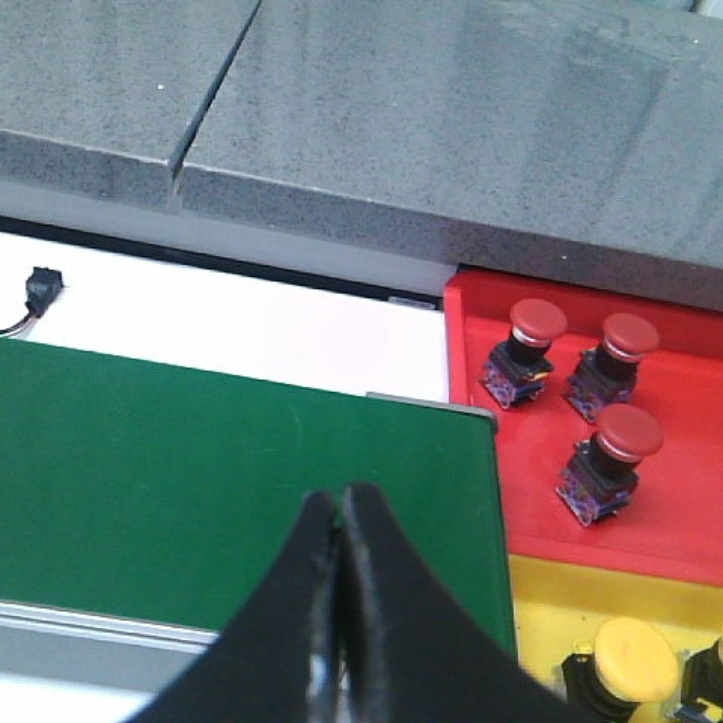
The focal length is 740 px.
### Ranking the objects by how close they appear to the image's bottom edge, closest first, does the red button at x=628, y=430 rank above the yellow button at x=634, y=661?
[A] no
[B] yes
[A]

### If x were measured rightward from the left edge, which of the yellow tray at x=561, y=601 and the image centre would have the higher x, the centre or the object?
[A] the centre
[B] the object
[B]

